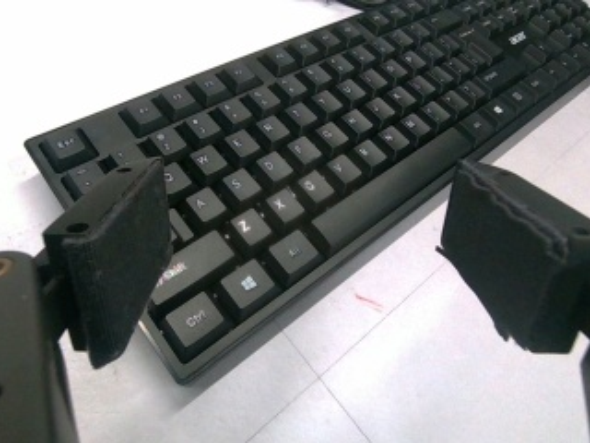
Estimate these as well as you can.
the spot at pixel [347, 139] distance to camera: 20 centimeters.
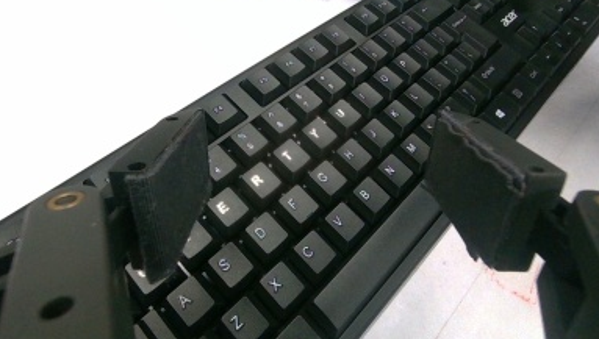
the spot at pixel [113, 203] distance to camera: 8 centimeters.
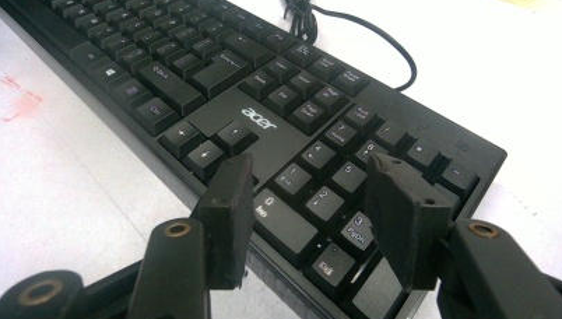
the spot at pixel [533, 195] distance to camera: 17 centimeters.
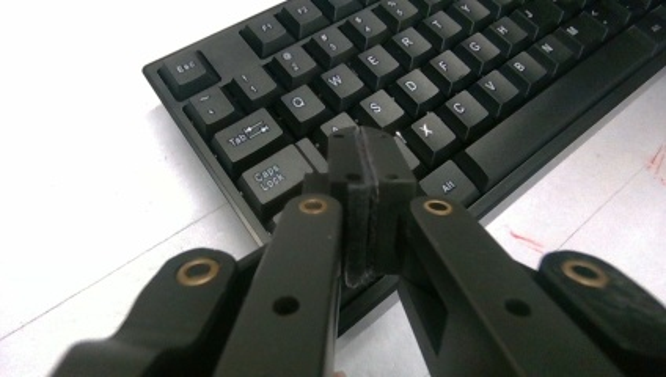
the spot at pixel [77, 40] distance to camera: 16 centimeters.
